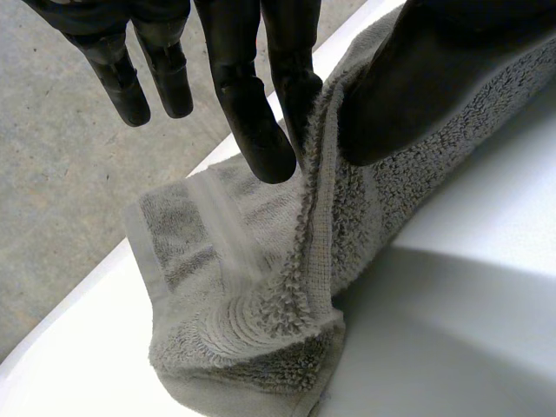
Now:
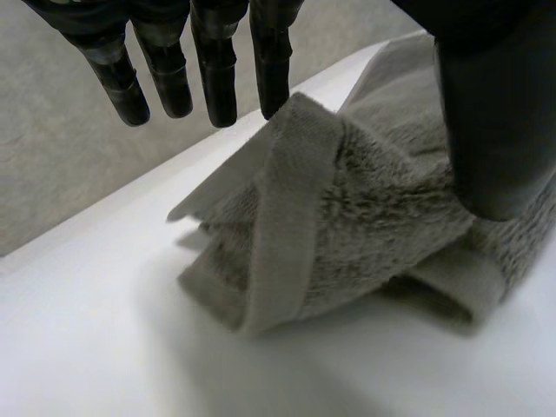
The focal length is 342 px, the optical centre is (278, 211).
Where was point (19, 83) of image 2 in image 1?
[104, 90]
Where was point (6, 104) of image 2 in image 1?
[99, 110]
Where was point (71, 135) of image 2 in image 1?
[151, 125]
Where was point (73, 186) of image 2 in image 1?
[162, 169]
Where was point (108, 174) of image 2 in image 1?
[187, 153]
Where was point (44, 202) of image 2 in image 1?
[144, 187]
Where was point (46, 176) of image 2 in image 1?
[140, 165]
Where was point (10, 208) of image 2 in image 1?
[121, 196]
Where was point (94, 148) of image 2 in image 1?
[171, 133]
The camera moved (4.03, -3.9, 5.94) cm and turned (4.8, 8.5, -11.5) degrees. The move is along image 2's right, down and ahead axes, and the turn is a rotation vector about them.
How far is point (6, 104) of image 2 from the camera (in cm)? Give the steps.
Same point in image 1: (99, 110)
Lens distortion: small
Without the rotation = (99, 110) rotated by (-4.8, -8.5, 11.5) degrees = (58, 92)
Parallax in x = 58 - 6 = 52 px
Pixels from centre = 58 - 278 = -220 px
Depth = (focal length * move right - pixels from centre * move ahead) / parallax = (342 * 4.03 - (-220) * 5.94) / 52 = (1378.26 - (-1306.8)) / 52 = 2685.06 / 52 = 51.6 cm
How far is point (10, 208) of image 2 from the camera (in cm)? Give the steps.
Same point in image 1: (121, 196)
Lens distortion: small
Without the rotation = (121, 196) rotated by (-4.8, -8.5, 11.5) degrees = (60, 186)
Parallax in x = 60 - 10 = 50 px
Pixels from centre = 60 - 278 = -218 px
Depth = (focal length * move right - pixels from centre * move ahead) / parallax = (342 * 4.03 - (-218) * 5.94) / 50 = (1378.26 - (-1294.92)) / 50 = 2673.18 / 50 = 53.5 cm
